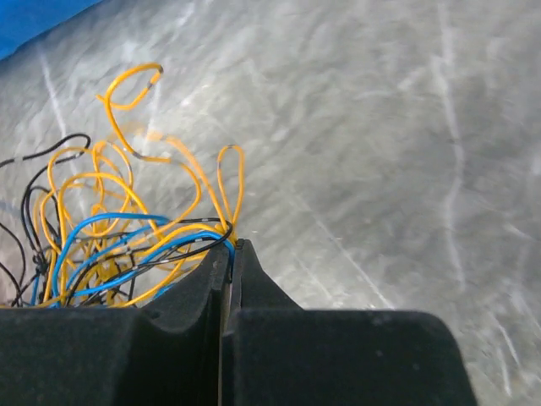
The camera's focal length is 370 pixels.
In this image, the depth of pixel [319, 115] is roughly 19.0 cm.
The actual distance between pixel [100, 60] and pixel [363, 54] is close to 16.0 cm.
The camera is separated from pixel [473, 38] by 16.6 cm.
The real-world distance between pixel [319, 115] and pixel [473, 38] is approximately 7.5 cm.
A string stretched from pixel [364, 56] to pixel [42, 281] would measure 27.1 cm.
From where the picture was taken, pixel [363, 54] is about 18.0 cm away.
